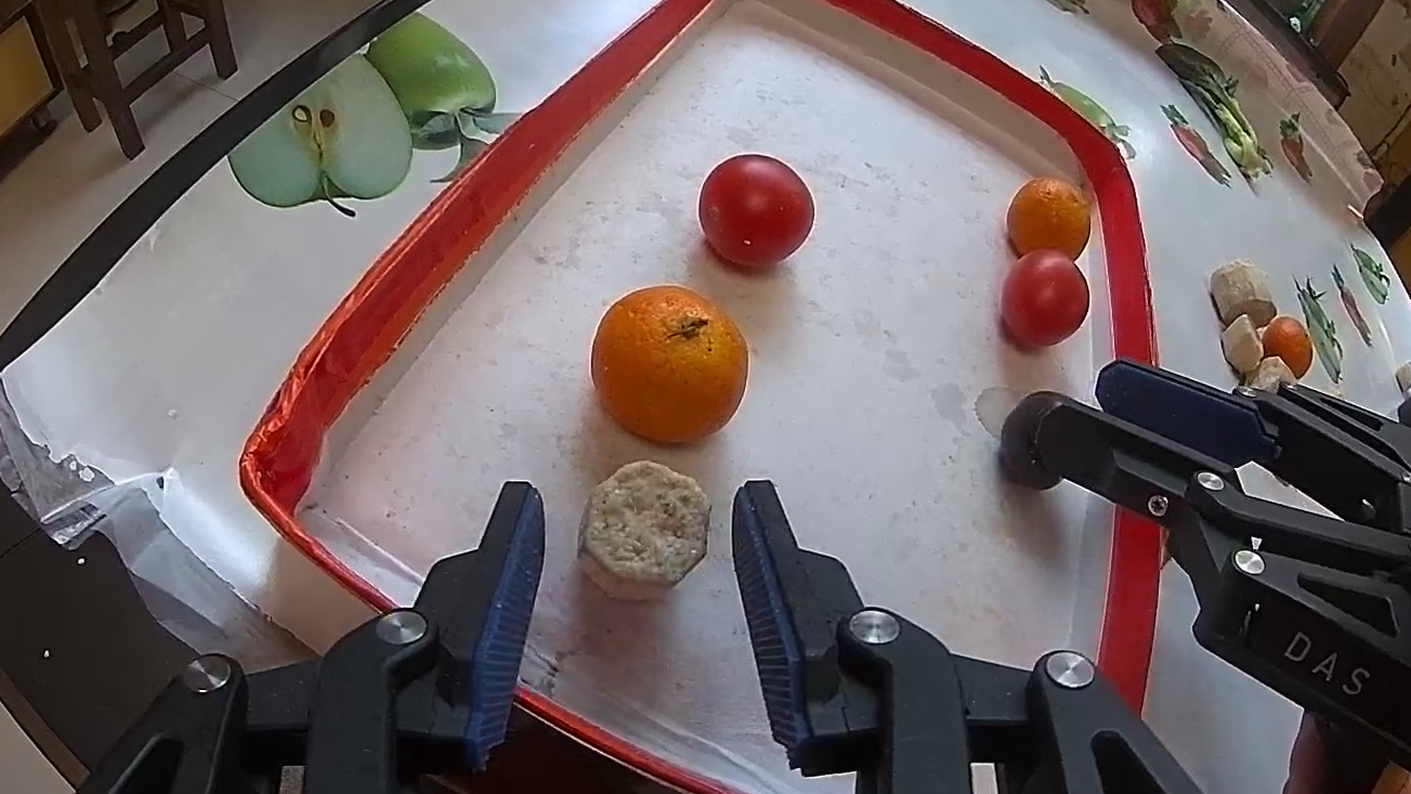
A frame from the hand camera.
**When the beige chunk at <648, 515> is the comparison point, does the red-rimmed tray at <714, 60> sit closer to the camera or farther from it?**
Farther

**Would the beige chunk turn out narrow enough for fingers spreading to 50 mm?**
Yes

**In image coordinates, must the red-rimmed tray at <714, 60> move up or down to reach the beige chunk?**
Down

